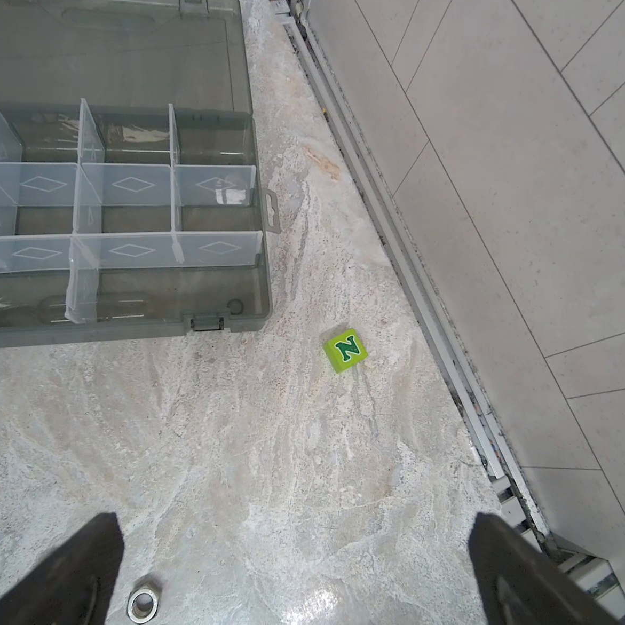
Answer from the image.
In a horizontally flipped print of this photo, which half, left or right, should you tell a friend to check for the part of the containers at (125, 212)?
right

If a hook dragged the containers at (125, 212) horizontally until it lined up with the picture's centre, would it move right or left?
right

